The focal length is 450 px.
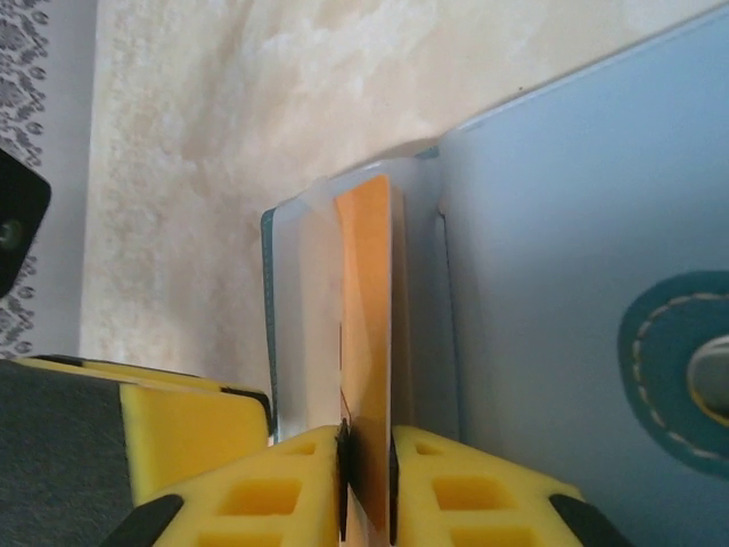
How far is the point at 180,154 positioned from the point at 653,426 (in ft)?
0.818

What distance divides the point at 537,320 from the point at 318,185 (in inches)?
3.39

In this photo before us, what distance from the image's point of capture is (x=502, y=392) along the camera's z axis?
8.6 cm

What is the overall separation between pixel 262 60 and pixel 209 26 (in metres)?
0.070

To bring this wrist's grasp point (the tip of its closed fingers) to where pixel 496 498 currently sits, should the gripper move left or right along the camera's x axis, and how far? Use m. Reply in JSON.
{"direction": "right", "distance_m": 0.020}

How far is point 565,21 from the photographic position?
0.086 metres

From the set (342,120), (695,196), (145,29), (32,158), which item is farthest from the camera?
(32,158)

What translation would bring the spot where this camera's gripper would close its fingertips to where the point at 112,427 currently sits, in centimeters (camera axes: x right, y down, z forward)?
(-5.6, -0.3, 0.3)

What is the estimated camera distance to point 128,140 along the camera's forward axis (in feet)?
1.107

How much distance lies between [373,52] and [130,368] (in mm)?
126

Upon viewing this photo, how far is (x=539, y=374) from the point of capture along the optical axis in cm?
8.1

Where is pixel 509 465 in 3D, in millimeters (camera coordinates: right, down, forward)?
(23, 30, 71)

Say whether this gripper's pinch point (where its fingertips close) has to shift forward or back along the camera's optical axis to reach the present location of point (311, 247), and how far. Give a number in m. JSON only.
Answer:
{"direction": "forward", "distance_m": 0.049}

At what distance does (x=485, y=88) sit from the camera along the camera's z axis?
100 millimetres

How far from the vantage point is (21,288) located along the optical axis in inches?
18.84

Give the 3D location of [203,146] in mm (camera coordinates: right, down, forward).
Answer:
(-81, -66, 224)

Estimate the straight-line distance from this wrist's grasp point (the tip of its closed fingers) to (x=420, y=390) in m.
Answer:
0.017

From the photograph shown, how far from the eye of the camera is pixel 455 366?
98mm

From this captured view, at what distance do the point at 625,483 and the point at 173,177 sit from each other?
25.5 cm

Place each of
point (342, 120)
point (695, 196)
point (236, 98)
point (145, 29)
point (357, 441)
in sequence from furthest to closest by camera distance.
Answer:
point (145, 29) → point (236, 98) → point (342, 120) → point (357, 441) → point (695, 196)

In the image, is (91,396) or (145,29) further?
(145,29)

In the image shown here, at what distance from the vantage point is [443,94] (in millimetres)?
109

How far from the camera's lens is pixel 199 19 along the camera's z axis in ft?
0.766

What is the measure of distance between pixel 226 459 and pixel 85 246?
0.425m

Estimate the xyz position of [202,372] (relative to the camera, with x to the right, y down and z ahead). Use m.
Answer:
(-0.078, 0.045, 0.214)

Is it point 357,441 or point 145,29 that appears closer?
point 357,441

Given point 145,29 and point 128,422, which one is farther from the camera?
point 145,29
